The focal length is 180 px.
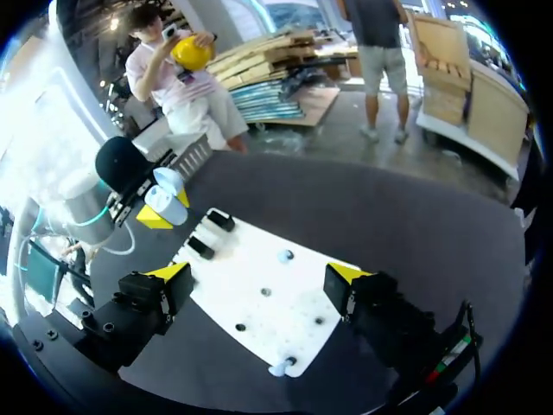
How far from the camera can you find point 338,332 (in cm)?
15.9

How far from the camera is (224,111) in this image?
3.009 feet

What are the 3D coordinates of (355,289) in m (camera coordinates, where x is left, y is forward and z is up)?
(-0.041, 0.070, -0.040)

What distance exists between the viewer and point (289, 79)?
158.1 cm

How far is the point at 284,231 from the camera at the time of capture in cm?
27.6

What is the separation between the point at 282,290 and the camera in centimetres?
21.5

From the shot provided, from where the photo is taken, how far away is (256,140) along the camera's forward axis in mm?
1870

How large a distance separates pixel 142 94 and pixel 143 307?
3.168 feet

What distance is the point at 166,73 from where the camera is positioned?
63.7 centimetres

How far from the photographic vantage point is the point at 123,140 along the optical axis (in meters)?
0.188

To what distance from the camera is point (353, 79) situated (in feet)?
6.646

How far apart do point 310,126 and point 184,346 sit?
187.4cm

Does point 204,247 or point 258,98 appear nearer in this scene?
point 204,247

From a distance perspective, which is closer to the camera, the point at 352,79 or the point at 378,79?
the point at 378,79

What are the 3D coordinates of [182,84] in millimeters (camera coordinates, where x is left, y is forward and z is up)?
(420, 714, 593)

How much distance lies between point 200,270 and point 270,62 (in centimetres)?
172.0

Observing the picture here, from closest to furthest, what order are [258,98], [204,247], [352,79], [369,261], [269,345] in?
[269,345] < [369,261] < [204,247] < [258,98] < [352,79]

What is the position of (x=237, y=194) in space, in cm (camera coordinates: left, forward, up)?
(5.9, 37.2, 1.6)

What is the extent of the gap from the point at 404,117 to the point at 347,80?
149.0 centimetres

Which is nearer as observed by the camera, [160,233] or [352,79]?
[160,233]

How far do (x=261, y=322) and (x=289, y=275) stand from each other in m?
0.074

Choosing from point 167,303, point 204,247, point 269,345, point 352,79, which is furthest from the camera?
point 352,79

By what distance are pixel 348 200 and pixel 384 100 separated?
2.141 m
